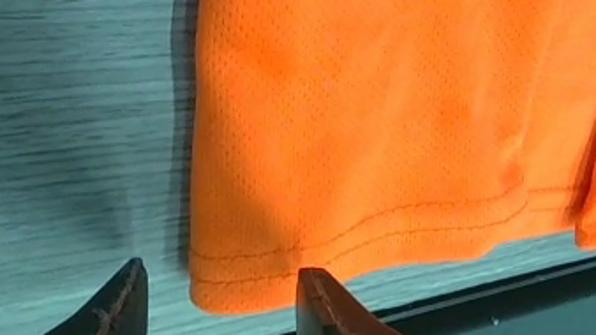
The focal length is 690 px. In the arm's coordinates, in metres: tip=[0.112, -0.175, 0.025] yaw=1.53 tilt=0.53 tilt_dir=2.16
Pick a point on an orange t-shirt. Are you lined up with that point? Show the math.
Orange t-shirt: pixel (499, 14)
Going straight down, the gripper lands at: (217, 264)
Gap right in the image ≈ 0.072 m
Gap up in the image ≈ 0.045 m
Image right, in the arm's axes = (cos(yaw), sin(yaw)) = (cos(1.53), sin(1.53)) = (0.041, 0.999)
Image up, in the arm's axes = (-sin(yaw), cos(yaw)) = (-0.999, 0.041)
Move = gap right × image right + gap up × image up = 0.072 × (0.041, 0.999) + 0.045 × (-0.999, 0.041) = (-0.042, 0.074) m
Goal = tip + move = (0.112, -0.175) + (-0.042, 0.074) = (0.070, -0.101) m
Distance to move = √((-0.042)² + 0.074²) = 0.085 m
Lined up (within 0.02 m)? 0.085 ≥ 0.02, so no
